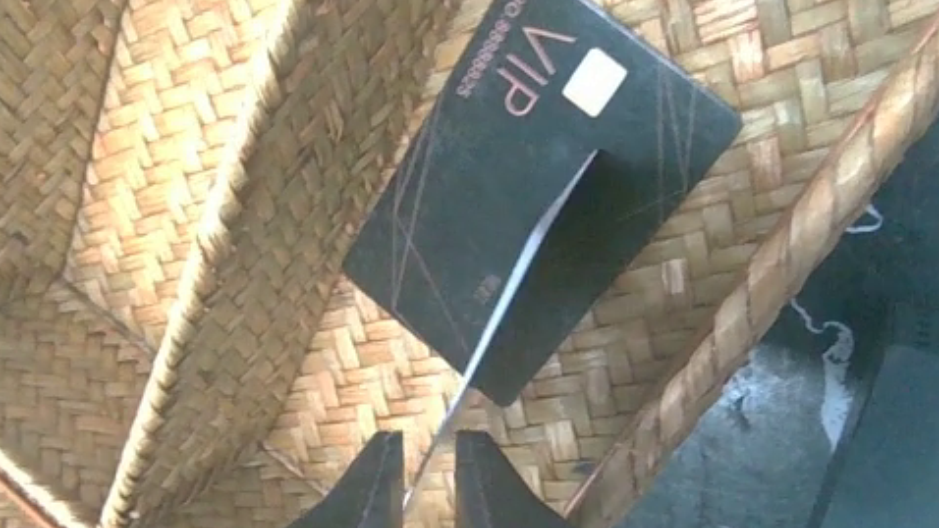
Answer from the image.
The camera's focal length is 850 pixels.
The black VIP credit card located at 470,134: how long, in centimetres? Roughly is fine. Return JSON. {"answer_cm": 8}
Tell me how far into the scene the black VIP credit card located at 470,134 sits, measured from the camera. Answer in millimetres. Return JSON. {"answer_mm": 182}
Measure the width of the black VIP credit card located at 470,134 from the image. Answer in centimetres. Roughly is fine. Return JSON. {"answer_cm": 5}
